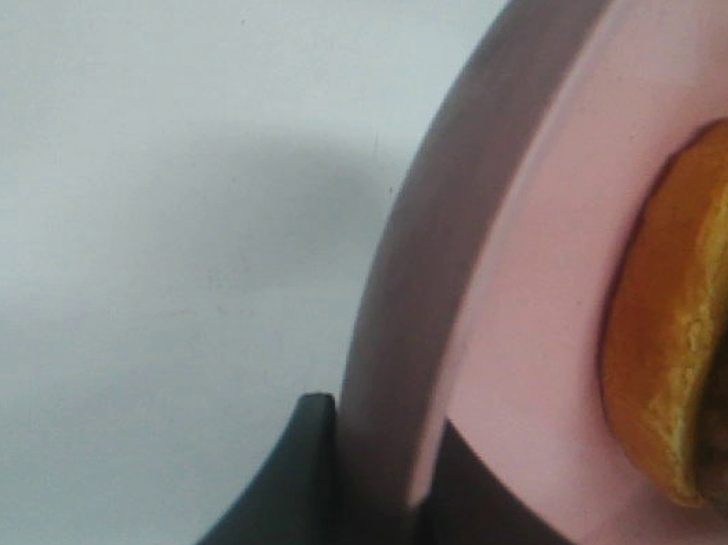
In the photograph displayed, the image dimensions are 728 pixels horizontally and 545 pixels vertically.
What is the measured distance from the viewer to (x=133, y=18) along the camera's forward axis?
0.26 metres

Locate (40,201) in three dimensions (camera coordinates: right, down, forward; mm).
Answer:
(-117, -26, 250)

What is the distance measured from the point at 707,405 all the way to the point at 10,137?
0.23 metres

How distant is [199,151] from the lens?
0.940ft

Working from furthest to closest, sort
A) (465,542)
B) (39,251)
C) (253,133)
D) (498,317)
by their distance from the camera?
(253,133)
(39,251)
(498,317)
(465,542)

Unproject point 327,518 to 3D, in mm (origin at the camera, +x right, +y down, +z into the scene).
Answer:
(-5, 31, 89)

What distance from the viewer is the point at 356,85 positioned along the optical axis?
1.097ft

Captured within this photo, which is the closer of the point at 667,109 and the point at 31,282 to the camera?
the point at 667,109

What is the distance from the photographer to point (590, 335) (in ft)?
0.51

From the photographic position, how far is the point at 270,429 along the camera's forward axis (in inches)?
13.86

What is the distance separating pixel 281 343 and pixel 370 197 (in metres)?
0.09

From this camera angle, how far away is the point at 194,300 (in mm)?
303

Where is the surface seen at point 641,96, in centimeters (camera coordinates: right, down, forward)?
(5.5, -3.5, 13.8)

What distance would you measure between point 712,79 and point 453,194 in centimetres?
9.7

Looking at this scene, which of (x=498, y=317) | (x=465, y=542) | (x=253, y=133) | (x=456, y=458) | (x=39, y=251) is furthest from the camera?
(x=253, y=133)

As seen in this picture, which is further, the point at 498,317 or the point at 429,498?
the point at 498,317

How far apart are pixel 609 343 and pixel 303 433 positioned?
85 mm

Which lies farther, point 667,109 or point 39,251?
point 39,251

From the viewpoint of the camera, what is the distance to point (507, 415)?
0.469 ft

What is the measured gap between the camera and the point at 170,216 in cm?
28.5

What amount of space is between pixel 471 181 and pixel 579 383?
0.09 meters

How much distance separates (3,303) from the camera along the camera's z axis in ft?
0.82

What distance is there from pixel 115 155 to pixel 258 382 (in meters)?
0.13
